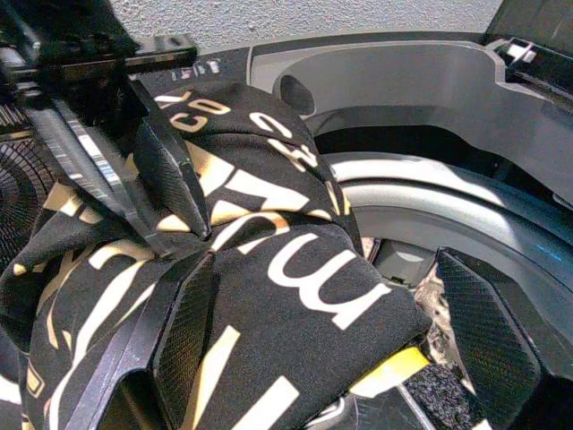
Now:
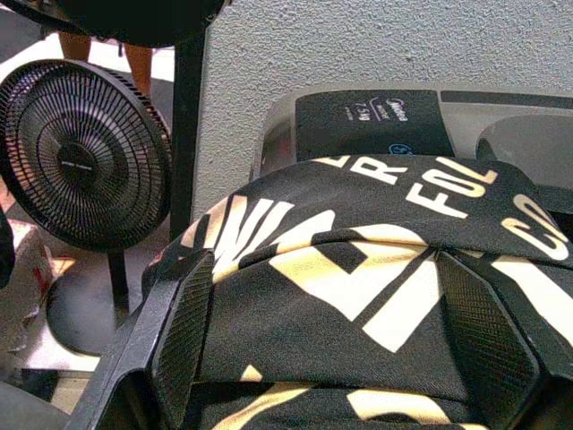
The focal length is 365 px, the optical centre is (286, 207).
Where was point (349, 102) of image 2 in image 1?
[176, 69]
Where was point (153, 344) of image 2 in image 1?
on the gripper
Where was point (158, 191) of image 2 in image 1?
hidden
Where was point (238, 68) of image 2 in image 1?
hidden
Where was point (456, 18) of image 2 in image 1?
out of view
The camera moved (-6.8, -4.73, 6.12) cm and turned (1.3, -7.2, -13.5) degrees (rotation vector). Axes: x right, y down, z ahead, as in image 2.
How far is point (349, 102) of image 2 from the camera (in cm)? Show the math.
Match in image 1: (176, 69)
Lens distortion: small
Without the rotation = (176, 69) rotated by (-1.3, 7.2, 13.5) degrees = (258, 66)
Shift in x = 258 - 349 = -91 px
Pixels from centre = 258 - 286 = -28 px
Depth = (focal length · move right - pixels from centre · move ahead) / shift = (365 · (-6.8) - (-28) · 6.12) / (-91) = (-2482 - (-171.36)) / (-91) = -2310.64 / (-91) = 25.4 cm
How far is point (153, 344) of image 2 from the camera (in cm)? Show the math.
Match in image 1: it moves with the camera, so can't triangulate
Depth by eye ≈ 7.3 cm
